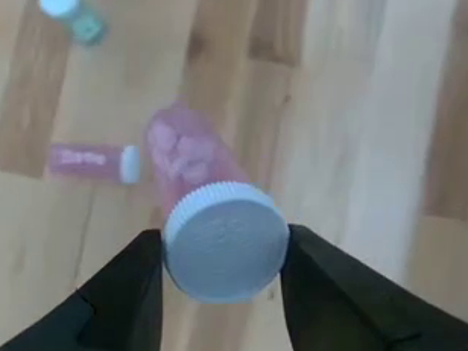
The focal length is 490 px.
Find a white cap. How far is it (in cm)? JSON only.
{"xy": [227, 230], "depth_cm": 9.8}
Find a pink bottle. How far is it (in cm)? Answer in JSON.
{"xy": [88, 161], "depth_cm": 36.3}
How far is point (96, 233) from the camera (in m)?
0.36
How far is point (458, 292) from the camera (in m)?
0.31
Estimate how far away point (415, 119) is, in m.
0.33
